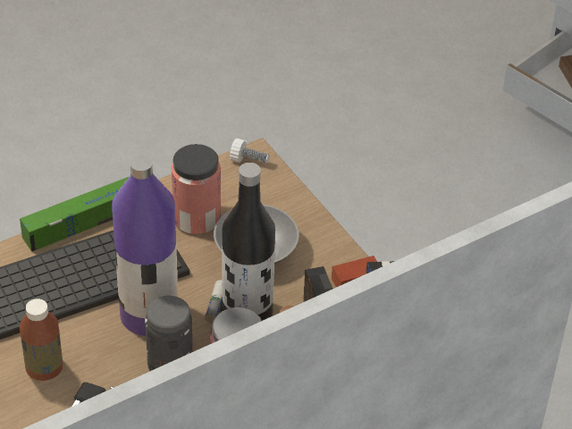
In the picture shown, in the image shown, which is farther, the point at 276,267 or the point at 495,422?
the point at 276,267

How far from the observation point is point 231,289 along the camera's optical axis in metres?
2.252

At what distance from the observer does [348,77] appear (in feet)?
12.773

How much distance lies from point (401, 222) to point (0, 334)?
1437 mm

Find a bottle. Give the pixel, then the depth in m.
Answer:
(248, 248), 2.181 m

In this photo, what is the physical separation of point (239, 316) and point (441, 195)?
1.474m

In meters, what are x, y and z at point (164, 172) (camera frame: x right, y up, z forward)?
(-0.284, 0.100, 3.632)

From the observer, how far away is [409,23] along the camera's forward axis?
159.59 inches

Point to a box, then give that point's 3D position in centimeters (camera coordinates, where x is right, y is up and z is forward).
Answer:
(70, 216), at (-33.6, -0.3, 241.3)

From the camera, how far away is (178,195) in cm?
240.1

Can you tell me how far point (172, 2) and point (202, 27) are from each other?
133 millimetres

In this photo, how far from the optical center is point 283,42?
13.071 ft

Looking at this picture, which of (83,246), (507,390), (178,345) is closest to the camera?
(507,390)

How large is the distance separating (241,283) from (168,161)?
145.7 cm

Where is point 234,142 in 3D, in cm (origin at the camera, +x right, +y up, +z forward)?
(-8.5, 11.9, 255.2)

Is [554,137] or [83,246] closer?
[83,246]

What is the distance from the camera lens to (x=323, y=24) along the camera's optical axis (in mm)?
4041

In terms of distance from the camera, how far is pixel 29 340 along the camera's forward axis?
2.179m

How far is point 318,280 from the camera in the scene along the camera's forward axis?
2.277 m
